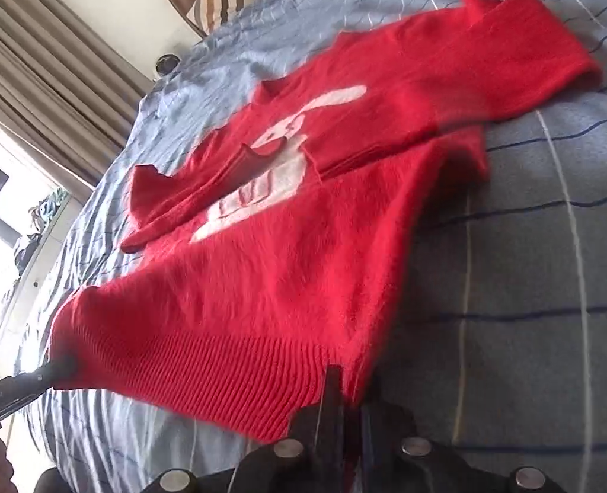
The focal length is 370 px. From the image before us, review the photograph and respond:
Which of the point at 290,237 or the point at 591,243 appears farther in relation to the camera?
the point at 290,237

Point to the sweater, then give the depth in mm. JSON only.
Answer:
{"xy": [284, 243], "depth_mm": 190}

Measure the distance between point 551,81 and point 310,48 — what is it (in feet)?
1.287

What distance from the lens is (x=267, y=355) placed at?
166mm

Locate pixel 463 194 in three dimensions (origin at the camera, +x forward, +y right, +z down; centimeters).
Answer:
(16.7, 7.8, -2.7)

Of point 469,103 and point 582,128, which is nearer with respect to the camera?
point 582,128

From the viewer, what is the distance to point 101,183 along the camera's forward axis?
0.995 metres

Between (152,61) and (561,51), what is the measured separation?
8.554 feet

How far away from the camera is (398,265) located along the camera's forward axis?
0.135 m

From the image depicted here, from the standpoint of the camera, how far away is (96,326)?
0.782 ft

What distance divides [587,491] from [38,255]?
2295 mm

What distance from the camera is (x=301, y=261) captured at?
179 mm

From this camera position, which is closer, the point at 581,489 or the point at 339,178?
the point at 581,489

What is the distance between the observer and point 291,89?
0.413 metres

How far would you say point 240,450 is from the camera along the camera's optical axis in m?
0.160

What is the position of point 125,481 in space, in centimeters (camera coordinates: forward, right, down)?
(22.3, -15.1, 18.0)

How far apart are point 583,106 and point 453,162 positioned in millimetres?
92

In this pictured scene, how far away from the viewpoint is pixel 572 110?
0.507 feet
